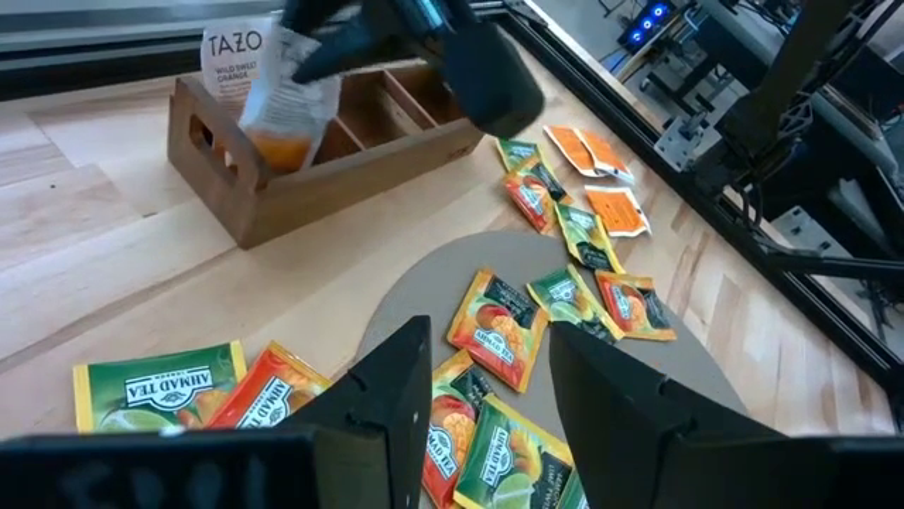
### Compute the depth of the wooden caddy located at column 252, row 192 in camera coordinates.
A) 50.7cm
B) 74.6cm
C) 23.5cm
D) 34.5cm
C)

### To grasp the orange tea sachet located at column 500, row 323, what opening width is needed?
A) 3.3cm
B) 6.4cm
B)

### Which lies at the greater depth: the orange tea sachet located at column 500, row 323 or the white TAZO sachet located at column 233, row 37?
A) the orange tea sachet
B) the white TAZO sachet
A)

